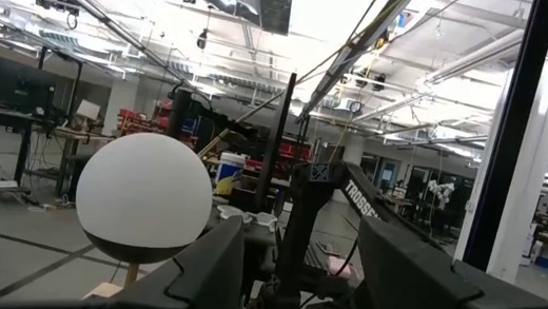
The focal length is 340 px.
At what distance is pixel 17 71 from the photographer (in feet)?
11.64

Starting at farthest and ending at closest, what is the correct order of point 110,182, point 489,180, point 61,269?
point 61,269
point 489,180
point 110,182

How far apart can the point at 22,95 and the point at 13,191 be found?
1021mm

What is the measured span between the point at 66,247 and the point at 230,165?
2252 millimetres

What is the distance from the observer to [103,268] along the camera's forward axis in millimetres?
2695

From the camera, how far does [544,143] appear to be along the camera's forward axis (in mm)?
3417

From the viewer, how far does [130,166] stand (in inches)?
19.77

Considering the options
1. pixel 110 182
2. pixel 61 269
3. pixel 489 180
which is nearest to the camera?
pixel 110 182

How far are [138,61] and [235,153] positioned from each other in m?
4.35

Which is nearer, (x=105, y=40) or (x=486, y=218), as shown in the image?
(x=486, y=218)

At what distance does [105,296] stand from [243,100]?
476.8cm

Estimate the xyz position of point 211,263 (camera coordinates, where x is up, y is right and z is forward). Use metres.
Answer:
(-0.023, -0.013, 0.071)

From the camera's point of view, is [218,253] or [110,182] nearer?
[218,253]

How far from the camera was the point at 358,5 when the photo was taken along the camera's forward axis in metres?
3.36

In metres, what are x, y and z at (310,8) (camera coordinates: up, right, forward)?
(1.516, 0.379, 3.634)

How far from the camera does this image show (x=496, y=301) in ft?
0.18

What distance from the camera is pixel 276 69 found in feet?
17.15

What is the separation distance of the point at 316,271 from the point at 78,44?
17.760ft

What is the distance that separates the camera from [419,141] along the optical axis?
5.28 metres

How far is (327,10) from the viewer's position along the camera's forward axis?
358.5cm

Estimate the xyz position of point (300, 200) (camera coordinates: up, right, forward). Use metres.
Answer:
(-0.083, 0.047, 0.604)

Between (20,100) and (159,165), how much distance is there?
3974 millimetres
